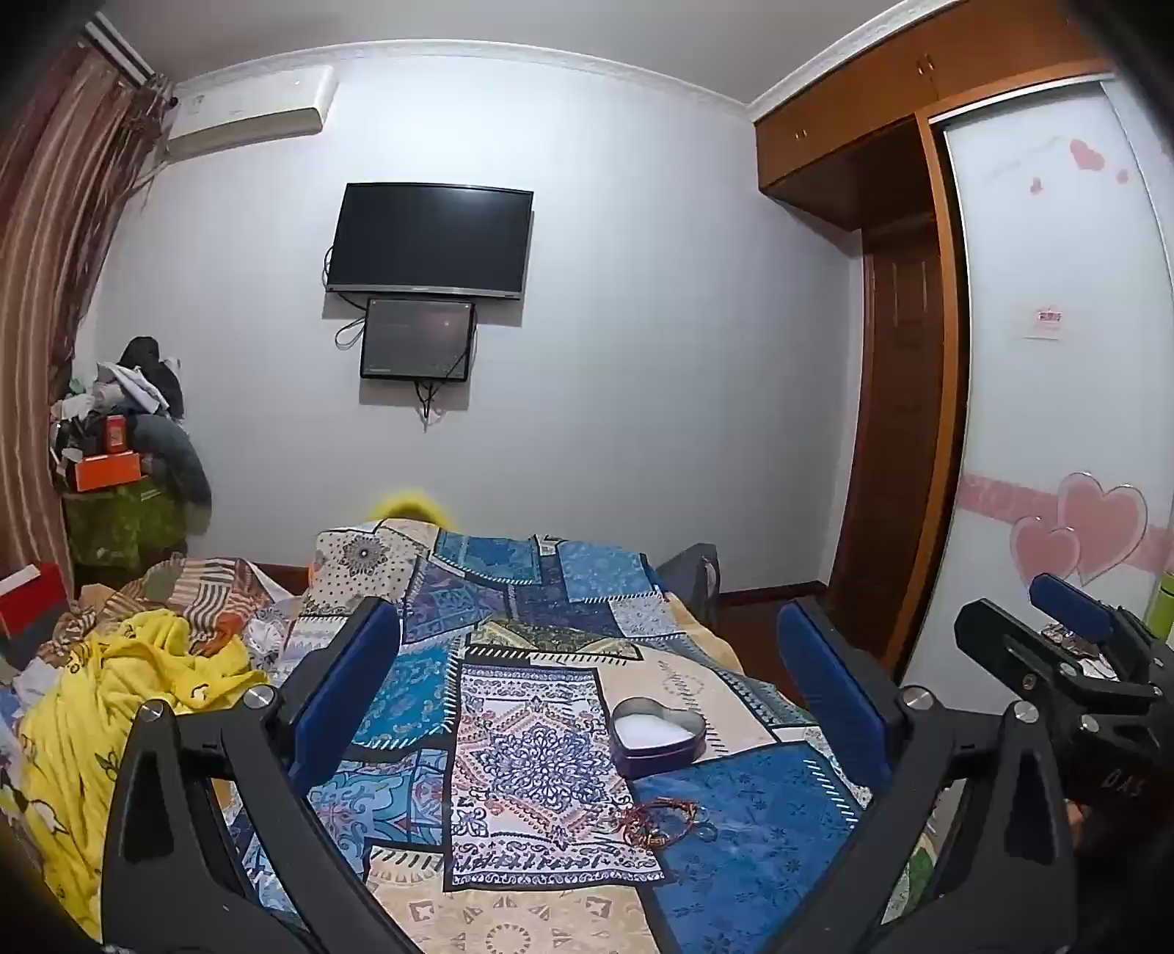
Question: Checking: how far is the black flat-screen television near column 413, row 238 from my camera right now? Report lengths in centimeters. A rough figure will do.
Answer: 137

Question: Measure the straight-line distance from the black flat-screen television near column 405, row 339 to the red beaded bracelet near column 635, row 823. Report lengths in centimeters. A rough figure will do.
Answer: 152

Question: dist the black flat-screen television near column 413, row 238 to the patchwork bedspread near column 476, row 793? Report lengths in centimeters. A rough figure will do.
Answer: 163

